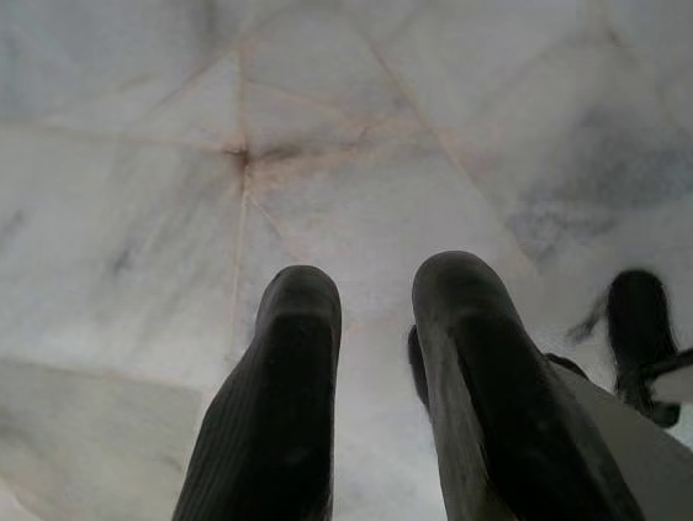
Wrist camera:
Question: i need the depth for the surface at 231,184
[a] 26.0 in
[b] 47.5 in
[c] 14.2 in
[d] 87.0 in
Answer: a

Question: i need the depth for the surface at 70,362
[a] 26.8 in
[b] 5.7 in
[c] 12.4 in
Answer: a

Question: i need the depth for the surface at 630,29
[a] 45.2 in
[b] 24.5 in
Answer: b

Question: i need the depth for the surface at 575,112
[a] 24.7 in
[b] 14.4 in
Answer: a

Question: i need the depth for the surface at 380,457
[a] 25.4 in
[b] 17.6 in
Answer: a

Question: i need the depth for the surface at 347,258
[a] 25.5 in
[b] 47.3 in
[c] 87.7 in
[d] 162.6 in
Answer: a

